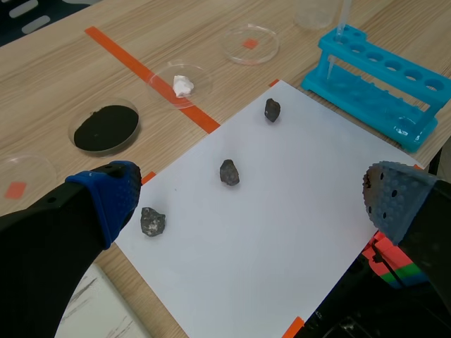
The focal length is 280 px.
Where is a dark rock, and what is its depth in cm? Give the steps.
Position in the image: (152, 221)
Endpoints: (153, 209), (153, 236)
Span in pixels = 236 - 209 = 27 px
Real span ~ 2.7 cm
Depth = focal length * real span / span in pixels = 280 * 2.7 / 27 = 28.0 cm
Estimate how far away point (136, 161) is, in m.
0.33
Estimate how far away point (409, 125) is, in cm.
32.3
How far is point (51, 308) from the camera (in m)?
0.07
